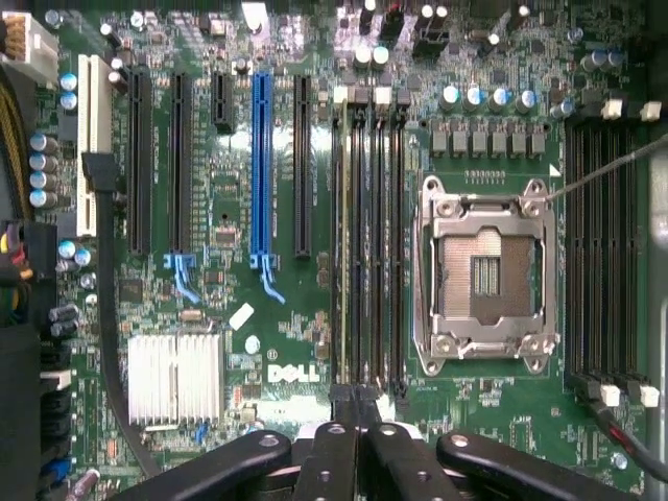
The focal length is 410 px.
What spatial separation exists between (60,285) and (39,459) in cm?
8.1

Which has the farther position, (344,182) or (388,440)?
(344,182)

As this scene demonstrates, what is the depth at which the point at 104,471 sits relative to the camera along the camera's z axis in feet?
0.682

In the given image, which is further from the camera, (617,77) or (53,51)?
(617,77)

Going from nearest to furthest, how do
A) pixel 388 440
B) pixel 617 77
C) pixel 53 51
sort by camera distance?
1. pixel 388 440
2. pixel 53 51
3. pixel 617 77

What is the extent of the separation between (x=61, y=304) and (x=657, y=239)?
315mm

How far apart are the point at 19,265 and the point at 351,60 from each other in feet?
0.590

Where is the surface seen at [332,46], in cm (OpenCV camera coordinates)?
(0.0, -11.0, 21.5)

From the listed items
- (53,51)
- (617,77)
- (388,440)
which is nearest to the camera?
(388,440)

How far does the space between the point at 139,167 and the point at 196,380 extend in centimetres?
10.9

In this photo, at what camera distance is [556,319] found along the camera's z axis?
0.218 meters

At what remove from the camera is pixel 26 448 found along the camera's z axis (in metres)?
0.175

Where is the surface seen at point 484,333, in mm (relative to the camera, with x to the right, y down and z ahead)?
(79, 40, 213)

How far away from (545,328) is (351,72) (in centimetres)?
16.9

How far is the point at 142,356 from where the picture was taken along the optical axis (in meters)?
0.200

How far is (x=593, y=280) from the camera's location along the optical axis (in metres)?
0.216

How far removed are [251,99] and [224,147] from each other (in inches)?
1.12

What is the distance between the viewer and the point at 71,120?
0.204 m

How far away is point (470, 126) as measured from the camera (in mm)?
217

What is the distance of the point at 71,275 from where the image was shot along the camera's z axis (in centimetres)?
20.8

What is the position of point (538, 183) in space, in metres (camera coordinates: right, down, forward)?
(0.110, -0.039, 0.218)

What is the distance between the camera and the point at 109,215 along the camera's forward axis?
19.6 cm
